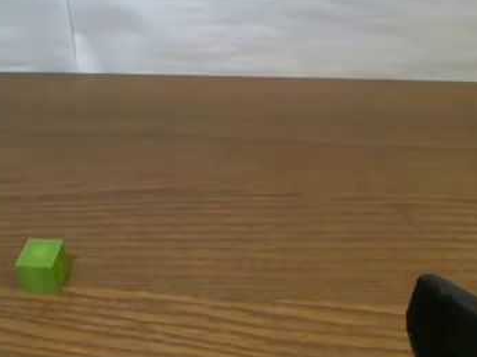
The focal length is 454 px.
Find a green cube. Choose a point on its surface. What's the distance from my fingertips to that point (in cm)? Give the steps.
Where the fingertips would meet: pixel (186, 297), depth ≈ 9.9 cm
Green cube: pixel (43, 266), depth ≈ 30.5 cm
Ahead = object depth - fingertip depth = 30.5 - 9.9 = 20.6 cm
Right of the fingertips ≈ -9.5 cm
Down from the fingertips ≈ 4.2 cm
Distance = √(ahead² + right² + down²) = √(20.6² + (-9.5)² + 4.2²) = 23.1 cm
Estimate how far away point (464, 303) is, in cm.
8.3
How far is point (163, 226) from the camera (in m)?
0.37
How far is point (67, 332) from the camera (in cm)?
29.0
